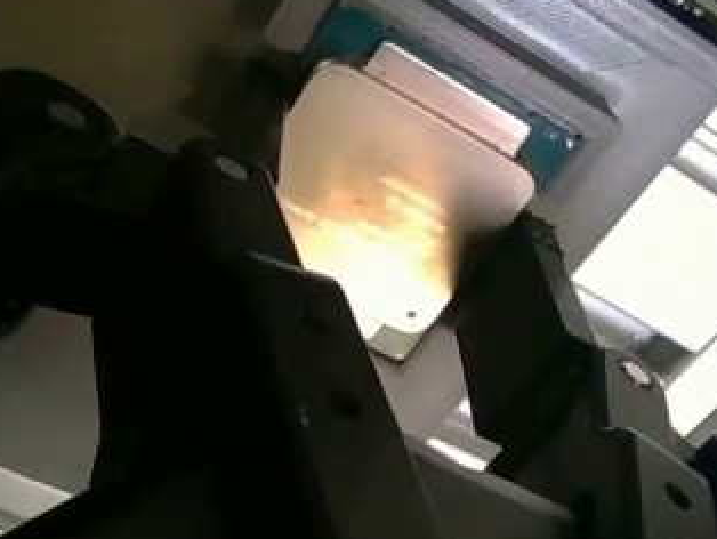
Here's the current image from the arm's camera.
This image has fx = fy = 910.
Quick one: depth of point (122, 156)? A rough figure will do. ~11 cm.
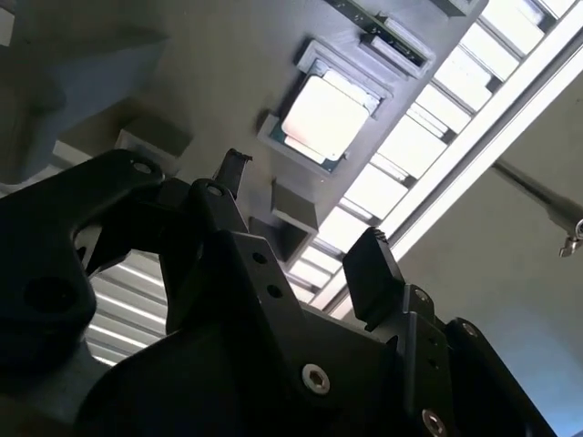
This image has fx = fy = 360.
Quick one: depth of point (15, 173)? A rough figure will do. ~9 cm.
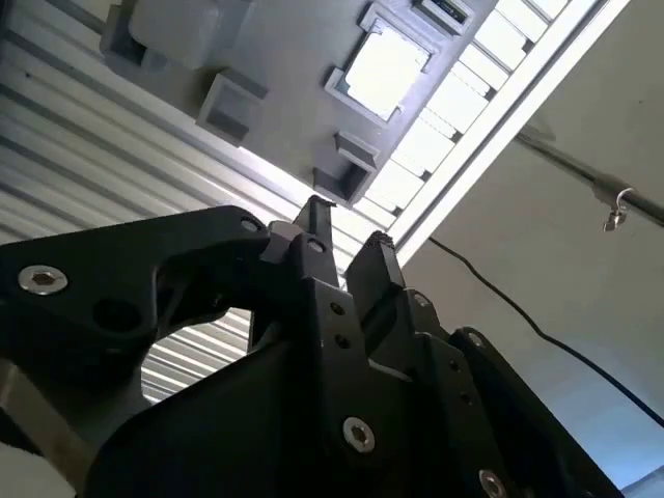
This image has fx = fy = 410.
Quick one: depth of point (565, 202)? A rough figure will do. ~127 cm.
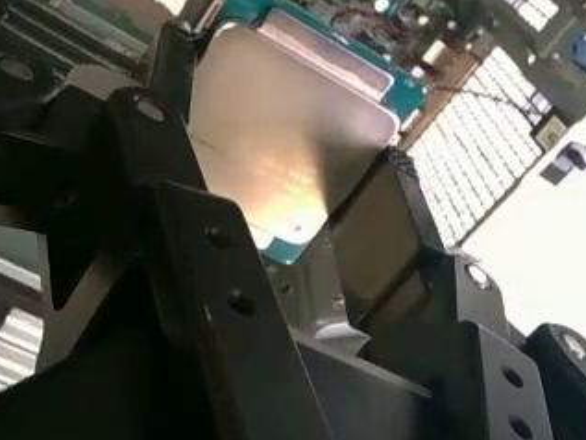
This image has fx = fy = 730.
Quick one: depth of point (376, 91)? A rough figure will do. ~14 cm.
